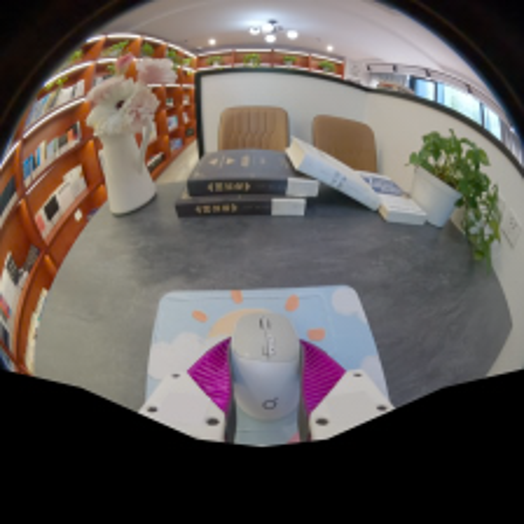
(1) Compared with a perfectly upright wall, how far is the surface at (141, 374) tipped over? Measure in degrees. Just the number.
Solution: 90
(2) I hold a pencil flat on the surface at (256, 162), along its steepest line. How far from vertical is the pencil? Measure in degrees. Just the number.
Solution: 88
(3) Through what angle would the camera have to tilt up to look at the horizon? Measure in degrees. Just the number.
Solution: 47
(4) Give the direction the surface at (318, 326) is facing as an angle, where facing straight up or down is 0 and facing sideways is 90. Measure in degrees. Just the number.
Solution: 0
